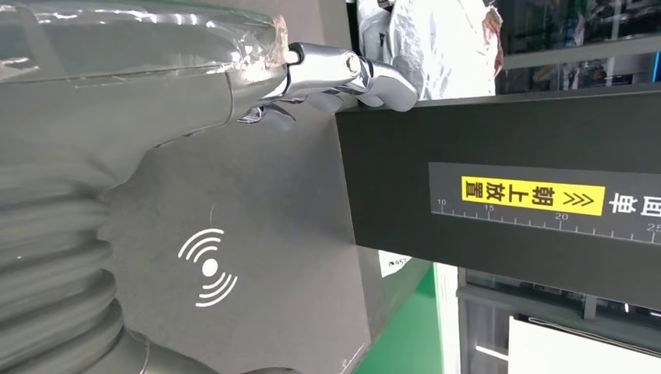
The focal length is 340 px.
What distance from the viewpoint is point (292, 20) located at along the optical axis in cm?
26.3

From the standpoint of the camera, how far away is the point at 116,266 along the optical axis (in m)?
0.173

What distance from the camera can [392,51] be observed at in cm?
34.5
